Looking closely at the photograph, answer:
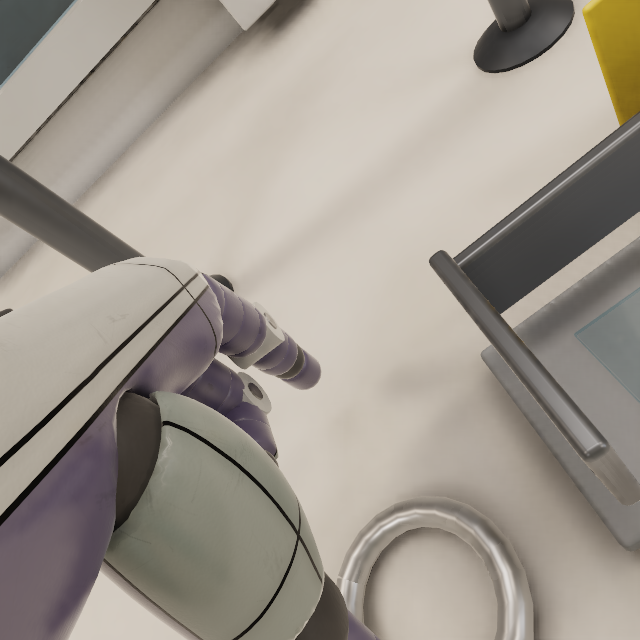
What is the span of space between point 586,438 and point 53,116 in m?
0.621

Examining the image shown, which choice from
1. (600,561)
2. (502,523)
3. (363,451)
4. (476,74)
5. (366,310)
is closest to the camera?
(600,561)

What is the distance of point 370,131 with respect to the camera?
32.6cm

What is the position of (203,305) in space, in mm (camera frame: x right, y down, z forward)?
(-25, -3, 118)

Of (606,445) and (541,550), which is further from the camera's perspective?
(541,550)

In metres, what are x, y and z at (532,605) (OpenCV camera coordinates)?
(0.058, 0.078, 0.149)

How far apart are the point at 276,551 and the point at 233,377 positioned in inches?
3.25

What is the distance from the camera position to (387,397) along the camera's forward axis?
0.722 ft

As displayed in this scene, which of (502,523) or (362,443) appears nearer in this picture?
(502,523)

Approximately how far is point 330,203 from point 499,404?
16.7 cm

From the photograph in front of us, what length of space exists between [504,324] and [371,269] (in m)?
0.139

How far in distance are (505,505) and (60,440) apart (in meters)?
0.146

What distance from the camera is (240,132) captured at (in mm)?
443

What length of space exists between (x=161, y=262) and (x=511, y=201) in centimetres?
16.6

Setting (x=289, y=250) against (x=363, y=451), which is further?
(x=289, y=250)

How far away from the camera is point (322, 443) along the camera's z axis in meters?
0.229

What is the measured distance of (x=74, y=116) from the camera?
0.578 m

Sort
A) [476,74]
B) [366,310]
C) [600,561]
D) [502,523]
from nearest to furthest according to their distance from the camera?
1. [600,561]
2. [502,523]
3. [366,310]
4. [476,74]

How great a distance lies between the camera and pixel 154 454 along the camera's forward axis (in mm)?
79

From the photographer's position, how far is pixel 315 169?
34.3cm

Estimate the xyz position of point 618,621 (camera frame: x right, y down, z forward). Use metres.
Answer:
(0.077, 0.078, 0.140)

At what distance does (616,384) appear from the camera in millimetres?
158

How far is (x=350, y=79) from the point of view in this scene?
0.374 meters
